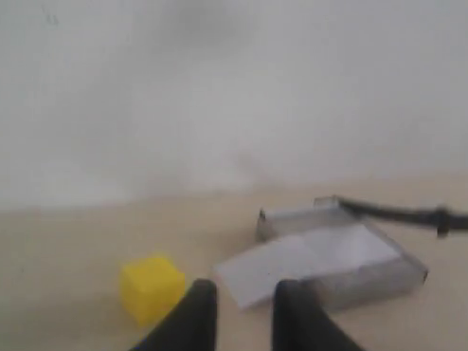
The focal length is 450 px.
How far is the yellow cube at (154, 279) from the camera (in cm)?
58.4
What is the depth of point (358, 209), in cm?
83.4
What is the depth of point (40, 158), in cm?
72.1
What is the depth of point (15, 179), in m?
0.72
